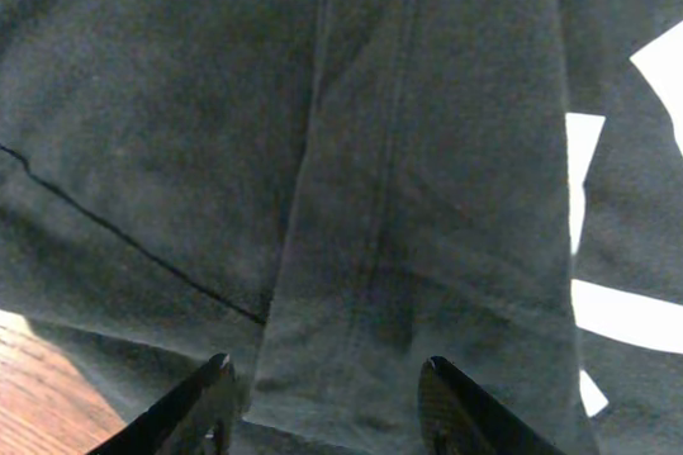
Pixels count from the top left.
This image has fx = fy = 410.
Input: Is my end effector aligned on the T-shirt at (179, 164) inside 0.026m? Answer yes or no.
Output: No
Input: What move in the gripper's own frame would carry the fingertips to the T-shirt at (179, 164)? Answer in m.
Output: Left 0.044m; up 0.037m; forward 0.045m
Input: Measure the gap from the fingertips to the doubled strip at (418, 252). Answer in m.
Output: About 0.044m
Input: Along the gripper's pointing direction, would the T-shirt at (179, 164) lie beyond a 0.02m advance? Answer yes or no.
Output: Yes
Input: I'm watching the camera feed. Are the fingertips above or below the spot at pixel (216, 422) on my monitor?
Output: Above
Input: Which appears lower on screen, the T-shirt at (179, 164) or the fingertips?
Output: The fingertips
